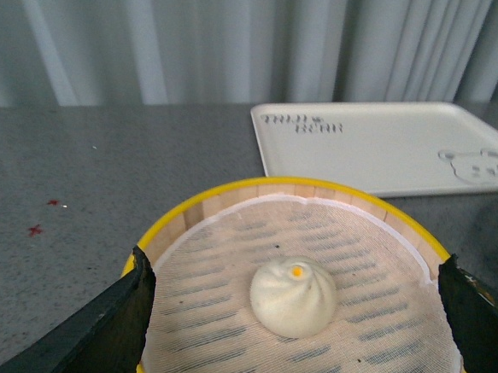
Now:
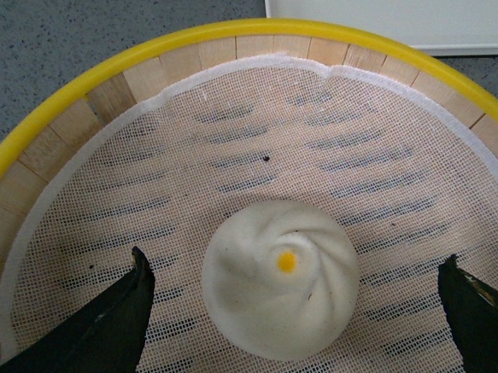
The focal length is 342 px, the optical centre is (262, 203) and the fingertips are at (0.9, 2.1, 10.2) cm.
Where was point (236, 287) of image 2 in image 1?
[272, 287]
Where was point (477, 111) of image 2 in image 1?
[383, 211]
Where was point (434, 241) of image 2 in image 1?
[379, 282]
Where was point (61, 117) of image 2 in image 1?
[172, 221]
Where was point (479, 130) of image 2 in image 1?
[388, 221]
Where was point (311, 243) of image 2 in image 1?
[308, 265]
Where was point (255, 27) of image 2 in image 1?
[267, 180]
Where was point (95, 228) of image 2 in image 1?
[182, 283]
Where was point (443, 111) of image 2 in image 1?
[369, 215]
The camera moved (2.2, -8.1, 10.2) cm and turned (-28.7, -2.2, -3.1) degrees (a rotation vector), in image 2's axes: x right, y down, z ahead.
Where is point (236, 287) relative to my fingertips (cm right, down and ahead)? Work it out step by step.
Match in image 1: (272, 287)
Lens distortion: small
Without the rotation = (272, 287) rotated by (28.7, 2.2, 3.1) degrees = (286, 113)
Disparity in y = 113 - 287 = -174 px
Pixels from centre = 113 - 203 = -90 px
Depth = (focal length × move down - pixels from centre × move ahead) / disparity = (342 × (-8.1) - (-90) × 10.2) / (-174) = (-2770.2 - (-918)) / (-174) = -1852.2 / (-174) = 10.6 cm
Right of the camera = (x - centre x) × depth / focal length = (236 - 262) × 10.6 / 342 = -0.8 cm
Down from the camera = (y - centre y) × depth / focal length = (287 - 203) × 10.6 / 342 = 2.6 cm
Offset = (right, down, depth) - fingertips = (-0.8, 2.6, 10.6) - (0.9, 2.1, 10.2) = (-1.7, 0.5, 0.4) cm
Would the fingertips close on that exact spot? yes
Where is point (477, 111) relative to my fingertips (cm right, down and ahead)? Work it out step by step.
Match in image 1: (383, 211)
Lens distortion: small
Without the rotation = (383, 211) rotated by (28.7, 2.2, 3.1) degrees = (418, 33)
Disparity in y = 33 - 111 = -78 px
Pixels from centre = 33 - 203 = -170 px
Depth = (focal length × move down - pixels from centre × move ahead) / disparity = (342 × (-8.1) - (-170) × 10.2) / (-78) = (-2770.2 - (-1734)) / (-78) = -1036.2 / (-78) = 13.3 cm
Right of the camera = (x - centre x) × depth / focal length = (477 - 262) × 13.3 / 342 = 8.4 cm
Down from the camera = (y - centre y) × depth / focal length = (111 - 203) × 13.3 / 342 = -3.6 cm
Offset = (right, down, depth) - fingertips = (8.4, -3.6, 13.3) - (0.9, 2.1, 10.2) = (7.5, -5.7, 3.1) cm
Would the fingertips close on that exact spot? no
